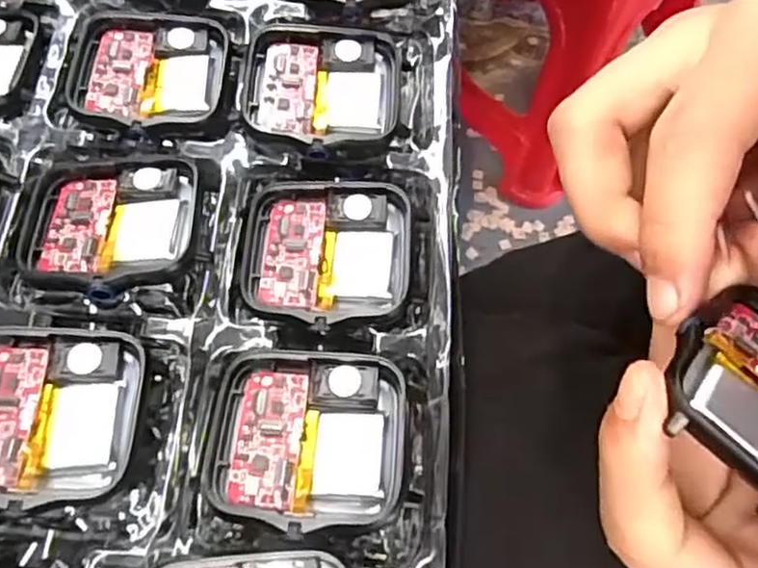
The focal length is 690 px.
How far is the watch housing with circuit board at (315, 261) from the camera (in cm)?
17.7
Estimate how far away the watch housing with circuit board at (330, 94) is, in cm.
19.2
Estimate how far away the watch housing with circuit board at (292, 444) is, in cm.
15.3
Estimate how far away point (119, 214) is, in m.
0.170
